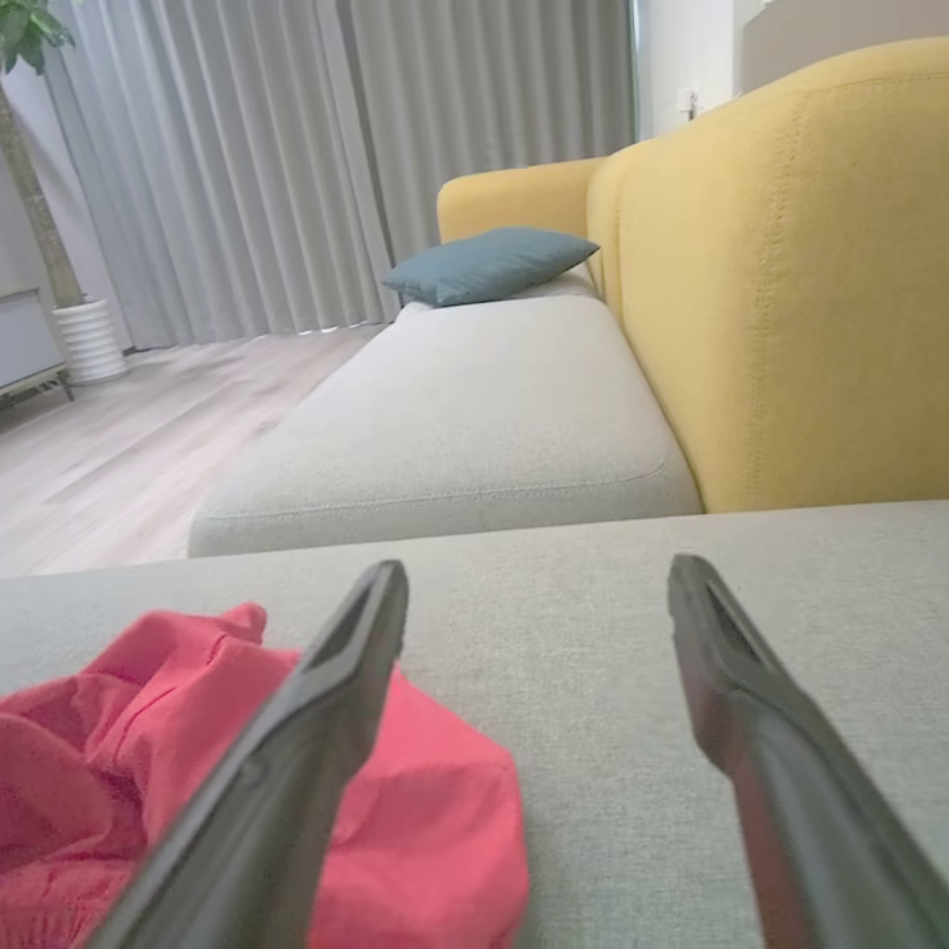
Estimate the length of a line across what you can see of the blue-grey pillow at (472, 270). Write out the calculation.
Actual size ≈ 52.4 cm
Edges: (399, 292), (583, 239)
Apparent size = √((583 - 399)² + (292 - 239)²) = 191 px
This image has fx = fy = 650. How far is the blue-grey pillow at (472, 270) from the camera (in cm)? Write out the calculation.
Distance from the camera = focal length · actual size / apparent size = 650 · 52.4 / 191 = 178.3 cm
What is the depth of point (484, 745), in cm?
24.4
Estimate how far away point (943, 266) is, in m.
0.485
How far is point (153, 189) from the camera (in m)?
3.518
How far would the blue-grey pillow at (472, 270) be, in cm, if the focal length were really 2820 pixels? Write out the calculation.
Distance from the camera = focal length · actual size / apparent size = 2820 · 52.4 / 191 = 773.7 cm
